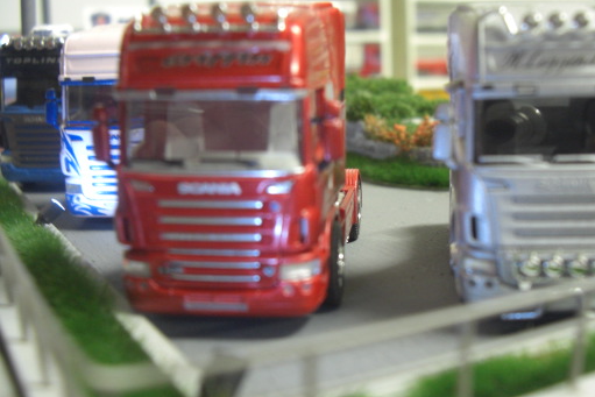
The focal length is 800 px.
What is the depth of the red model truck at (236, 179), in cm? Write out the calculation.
Edges: (236, 2), (236, 316)
True span ≈ 9.2 cm
Apparent span = 316 − 2 = 314 px
Distance from the camera = focal length × true span / apparent span = 800 × 9.2 / 314 = 23.4 cm
